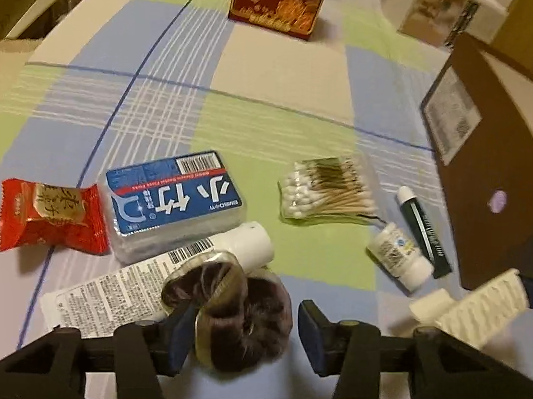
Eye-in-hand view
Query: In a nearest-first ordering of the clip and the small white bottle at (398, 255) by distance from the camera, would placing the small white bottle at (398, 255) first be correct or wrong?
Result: wrong
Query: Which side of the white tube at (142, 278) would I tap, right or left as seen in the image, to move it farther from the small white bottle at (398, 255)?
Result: right
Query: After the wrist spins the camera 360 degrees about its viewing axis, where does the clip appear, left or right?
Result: right
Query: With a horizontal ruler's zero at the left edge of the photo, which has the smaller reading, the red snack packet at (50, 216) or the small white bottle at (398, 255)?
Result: the red snack packet
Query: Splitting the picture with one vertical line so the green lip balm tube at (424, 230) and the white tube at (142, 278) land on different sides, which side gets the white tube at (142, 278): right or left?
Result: left
